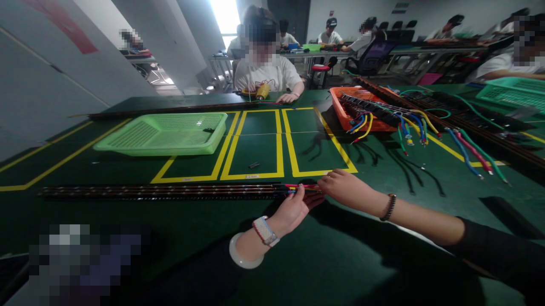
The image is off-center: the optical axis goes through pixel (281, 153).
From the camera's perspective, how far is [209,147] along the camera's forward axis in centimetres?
43.9

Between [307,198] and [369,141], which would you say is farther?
[369,141]

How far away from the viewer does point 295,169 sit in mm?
424

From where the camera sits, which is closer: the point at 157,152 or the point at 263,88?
the point at 157,152

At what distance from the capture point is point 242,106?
739mm

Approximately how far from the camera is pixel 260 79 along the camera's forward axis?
95.4cm

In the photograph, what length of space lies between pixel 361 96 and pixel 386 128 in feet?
1.149

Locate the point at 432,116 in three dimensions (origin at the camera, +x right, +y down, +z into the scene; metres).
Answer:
(0.466, -0.151, 0.413)

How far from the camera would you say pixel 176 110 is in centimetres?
72.6

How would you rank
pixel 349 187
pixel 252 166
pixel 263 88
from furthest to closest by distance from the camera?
pixel 263 88 → pixel 252 166 → pixel 349 187

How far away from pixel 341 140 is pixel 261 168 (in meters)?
0.343

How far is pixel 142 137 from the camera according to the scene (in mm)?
533

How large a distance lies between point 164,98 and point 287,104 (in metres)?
0.809

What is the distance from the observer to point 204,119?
0.567 m

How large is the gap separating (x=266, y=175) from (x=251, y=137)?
0.787 ft

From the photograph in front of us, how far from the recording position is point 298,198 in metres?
0.301

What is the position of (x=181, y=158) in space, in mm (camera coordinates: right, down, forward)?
(-350, 25, 466)

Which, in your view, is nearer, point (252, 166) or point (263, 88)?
point (252, 166)

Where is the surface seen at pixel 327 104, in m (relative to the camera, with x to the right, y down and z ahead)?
(0.259, -0.366, 0.764)

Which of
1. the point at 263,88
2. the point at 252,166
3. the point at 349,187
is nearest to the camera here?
the point at 349,187

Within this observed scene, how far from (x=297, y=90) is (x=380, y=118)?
0.587 metres

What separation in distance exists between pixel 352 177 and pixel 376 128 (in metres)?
0.428

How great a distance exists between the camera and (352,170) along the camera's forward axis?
0.414m
